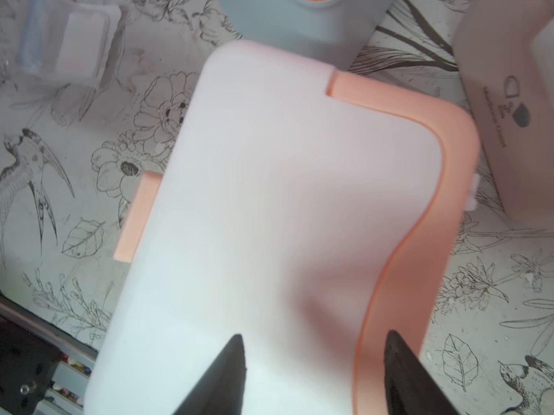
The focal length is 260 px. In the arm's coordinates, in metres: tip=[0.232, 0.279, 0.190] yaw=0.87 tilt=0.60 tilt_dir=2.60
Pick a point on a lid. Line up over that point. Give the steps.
Lid: pixel (271, 212)
Where the gripper would land: (322, 322)
Gap right in the image ≈ -0.026 m
Gap up in the image ≈ 0.048 m
Image right, in the arm's axes = (cos(yaw), sin(yaw)) = (cos(0.87), sin(0.87)) = (0.645, 0.764)
Image up, in the arm's axes = (-sin(yaw), cos(yaw)) = (-0.764, 0.645)
Move = gap right * image right + gap up * image up = -0.026 * (0.645, 0.764) + 0.048 * (-0.764, 0.645) = (-0.053, 0.011) m
Target = tip + move = (0.232, 0.279) + (-0.053, 0.011) = (0.179, 0.290) m
Distance to move = sqrt((-0.053)^2 + 0.011^2) = 0.054 m
Lined up before the move (within 0.02 m)? 0.054 >= 0.02, so no
